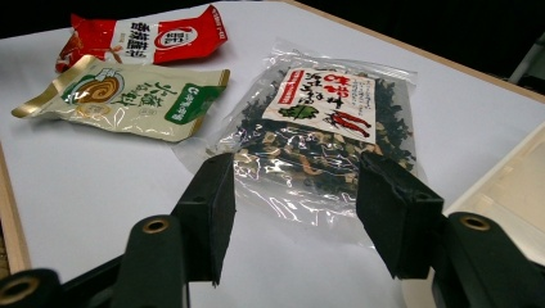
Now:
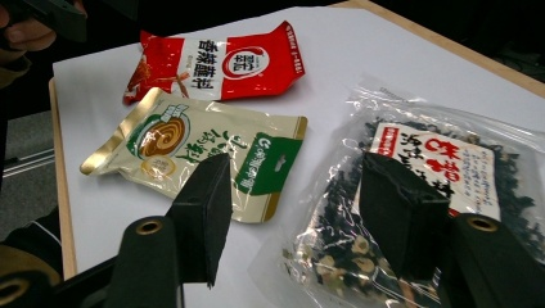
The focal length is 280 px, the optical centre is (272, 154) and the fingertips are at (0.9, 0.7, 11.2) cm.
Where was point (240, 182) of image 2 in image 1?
[171, 116]
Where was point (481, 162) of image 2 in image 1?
[366, 86]
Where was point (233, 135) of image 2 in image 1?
[164, 84]
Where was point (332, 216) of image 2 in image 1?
[247, 124]
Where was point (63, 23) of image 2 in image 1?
out of view
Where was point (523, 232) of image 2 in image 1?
[393, 124]
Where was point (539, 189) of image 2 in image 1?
[407, 102]
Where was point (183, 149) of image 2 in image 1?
[117, 97]
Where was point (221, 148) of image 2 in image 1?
[154, 93]
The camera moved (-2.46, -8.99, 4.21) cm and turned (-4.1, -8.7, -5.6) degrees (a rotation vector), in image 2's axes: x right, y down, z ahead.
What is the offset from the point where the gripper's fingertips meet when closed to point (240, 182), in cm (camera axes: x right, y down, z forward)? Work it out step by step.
In image 1: (171, 116)
Lens distortion: small
Corrected for the turn = (171, 116) rotated by (4.1, 8.7, 5.6) degrees = (221, 90)
Shift in y = 90 − 182 = -92 px
Pixels from centre = 90 − 154 = -64 px
Depth = (focal length × move down − pixels from centre × move ahead) / shift = (280 × (-8.99) − (-64) × 4.21) / (-92) = (-2517.2 − (-269.44)) / (-92) = -2247.76 / (-92) = 24.4 cm
Right of the camera = (x − centre x) × depth / focal length = (240 − 272) × 24.4 / 280 = -2.8 cm
Down from the camera = (y − centre y) × depth / focal length = (182 − 154) × 24.4 / 280 = 2.4 cm
From the fingertips = (right, down, depth) − fingertips = (-2.8, 2.4, 24.4) − (0.9, 0.7, 11.2) = (-3.7, 1.7, 13.2) cm
Is that point where the fingertips would close? no
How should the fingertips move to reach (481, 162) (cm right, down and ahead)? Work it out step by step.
In image 1: (366, 86)
Lens distortion: small
Corrected for the turn = (366, 86) rotated by (4.1, 8.7, 5.6) degrees = (427, 71)
Shift in y = 71 − 162 = -91 px
Pixels from centre = 71 − 154 = -83 px
Depth = (focal length × move down − pixels from centre × move ahead) / shift = (280 × (-8.99) − (-83) × 4.21) / (-91) = (-2517.2 − (-349.43)) / (-91) = -2167.77 / (-91) = 23.8 cm
Right of the camera ≈ 18.0 cm
Down from the camera ≈ 0.7 cm
From the fingertips = (right, down, depth) − fingertips = (18.0, 0.7, 23.8) − (0.9, 0.7, 11.2) = (17.1, 0.0, 12.6) cm
Is that point where the fingertips would close? no
